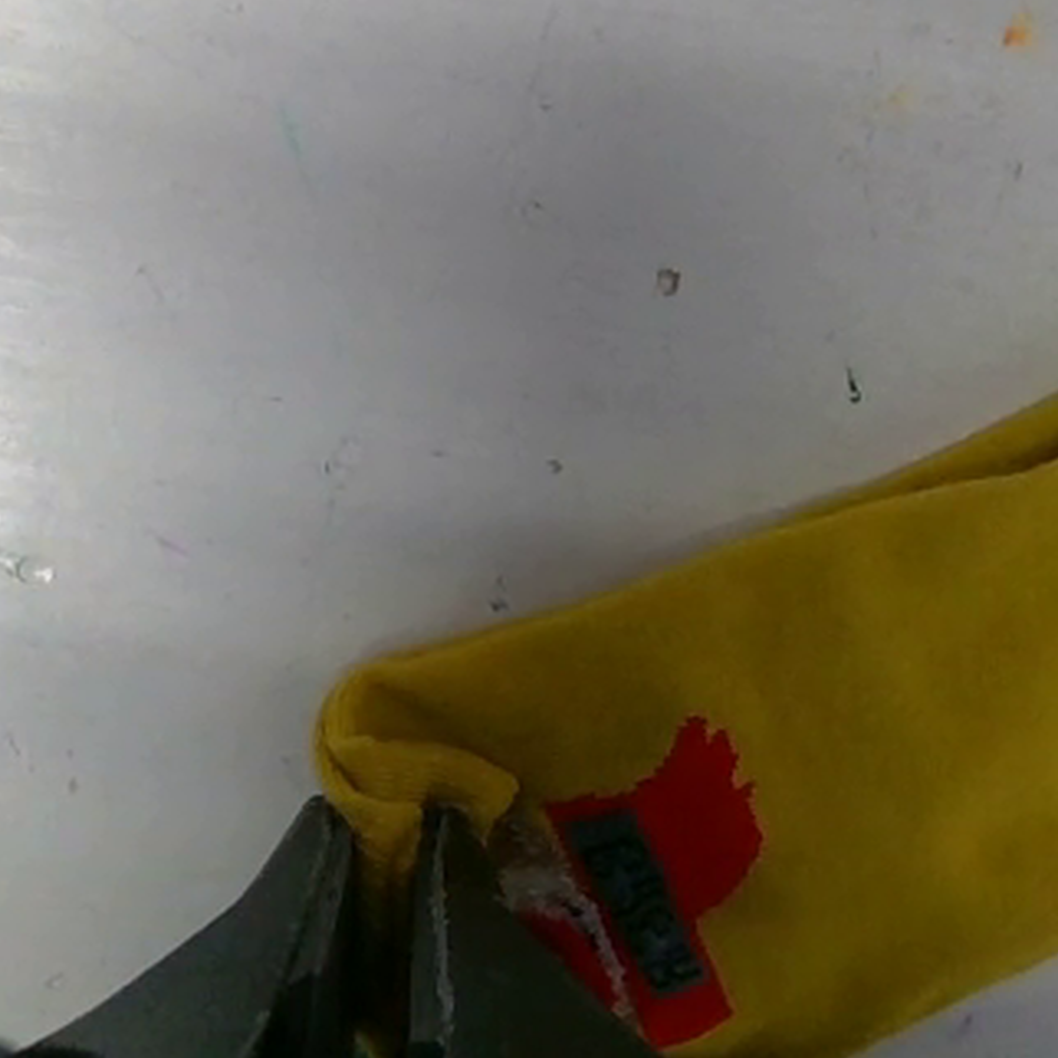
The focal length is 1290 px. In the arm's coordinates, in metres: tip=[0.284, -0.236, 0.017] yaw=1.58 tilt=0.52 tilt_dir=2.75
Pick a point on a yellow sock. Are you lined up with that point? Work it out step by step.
Yellow sock: pixel (954, 721)
Going straight down, the gripper lands at: (383, 790)
Offset right in the picture ~ 0.071 m
Offset up in the picture ~ 0.007 m
Picture right, in the arm's axes = (cos(yaw), sin(yaw)) = (cos(1.58), sin(1.58)) = (-0.009, 1.000)
Picture up, in the arm's axes = (-sin(yaw), cos(yaw)) = (-1.000, -0.009)
Move = offset right * picture right + offset up * picture up = 0.071 * (-0.009, 1.000) + 0.007 * (-1.000, -0.009) = (-0.008, 0.071) m
New position = tip + move = (0.284, -0.236) + (-0.008, 0.071) = (0.276, -0.165) m
Length of the move = sqrt((-0.008)**2 + 0.071**2) = 0.071 m
Lined up (within 0.02 m)? 0.071 >= 0.02, so no
